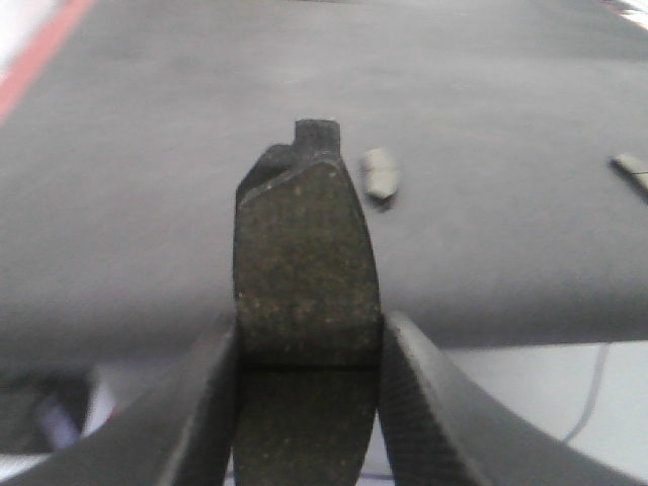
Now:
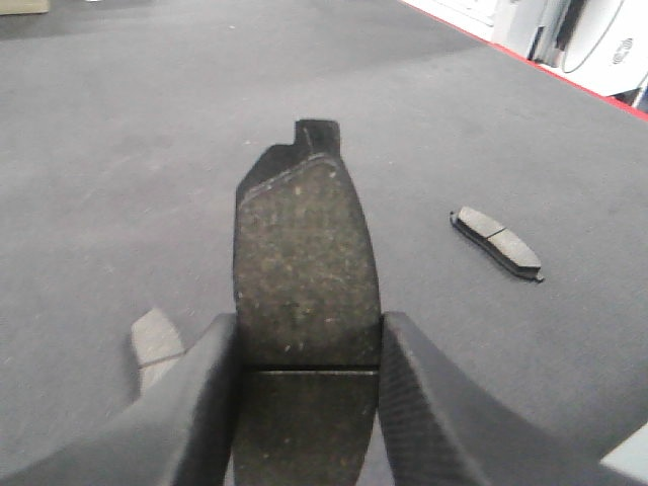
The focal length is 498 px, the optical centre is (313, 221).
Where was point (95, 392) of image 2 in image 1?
hidden
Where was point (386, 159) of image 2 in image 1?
[567, 115]
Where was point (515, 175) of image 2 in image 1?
out of view
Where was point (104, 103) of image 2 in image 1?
[360, 46]
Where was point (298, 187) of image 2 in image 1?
moved
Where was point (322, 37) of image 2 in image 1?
[538, 32]
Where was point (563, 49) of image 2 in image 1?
out of view
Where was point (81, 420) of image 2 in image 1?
hidden
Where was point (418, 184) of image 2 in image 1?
[590, 135]
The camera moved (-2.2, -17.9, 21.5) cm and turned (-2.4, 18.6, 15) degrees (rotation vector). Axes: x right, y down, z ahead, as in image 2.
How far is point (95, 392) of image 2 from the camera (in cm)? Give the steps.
In image 1: hidden, so can't triangulate
Depth ≈ 35.4 cm
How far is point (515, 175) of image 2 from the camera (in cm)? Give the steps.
In image 1: out of view, so can't triangulate
Depth ≈ 62.4 cm
